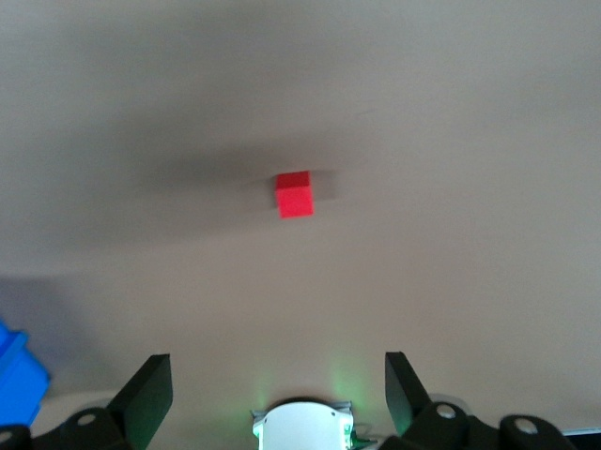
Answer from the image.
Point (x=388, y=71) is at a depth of thirty-three centimetres.
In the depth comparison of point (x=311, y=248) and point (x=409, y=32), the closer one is point (x=409, y=32).
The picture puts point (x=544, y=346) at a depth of fifty-seven centimetres.
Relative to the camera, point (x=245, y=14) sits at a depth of thirty centimetres.
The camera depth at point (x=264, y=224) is forty-three centimetres.
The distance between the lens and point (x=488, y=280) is forty-eight centimetres.
